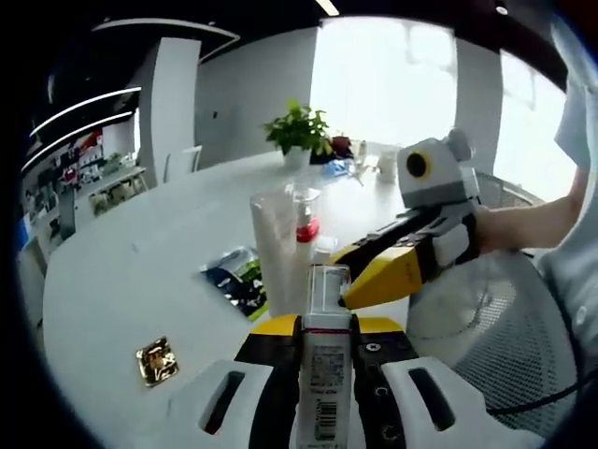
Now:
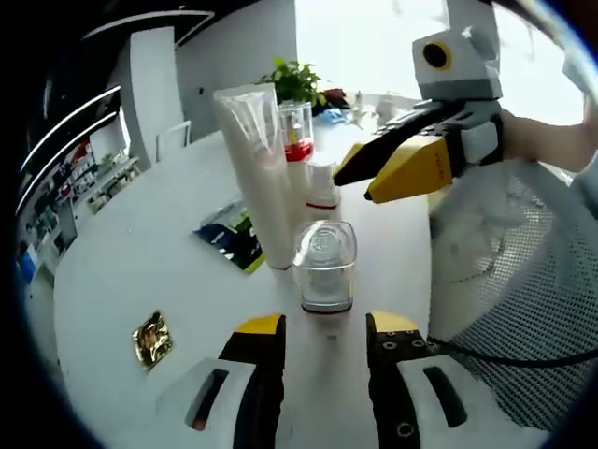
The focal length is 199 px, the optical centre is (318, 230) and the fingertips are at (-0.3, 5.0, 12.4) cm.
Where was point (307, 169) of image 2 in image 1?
[312, 250]
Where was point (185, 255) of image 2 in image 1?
[192, 293]
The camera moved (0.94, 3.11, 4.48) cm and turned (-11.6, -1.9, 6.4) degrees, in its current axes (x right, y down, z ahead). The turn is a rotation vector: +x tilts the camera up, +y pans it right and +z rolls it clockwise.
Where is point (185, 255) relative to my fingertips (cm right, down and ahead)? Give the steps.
Same point in image 1: (192, 293)
Lens distortion: significant, but it mostly cancels in the depth
With the camera's turn undone = (192, 293) rotated by (11.6, 1.9, -6.4) degrees = (212, 262)
Shift in x = 212 - 185 = 27 px
Pixels from centre = 212 - 318 = -106 px
Depth = (focal length · move right - pixels from centre · move ahead) / shift = (199 · 0.94 - (-106) · 4.48) / 27 = (187.06 - (-474.88)) / 27 = 661.94 / 27 = 24.5 cm
Right of the camera ≈ -19.9 cm
Down from the camera ≈ 3.8 cm
From the fingertips = (right, down, depth) - fingertips = (-19.9, 3.8, 24.5) - (-0.3, 5.0, 12.4) = (-19.6, -1.2, 12.1) cm
Is that point where the fingertips would close? no
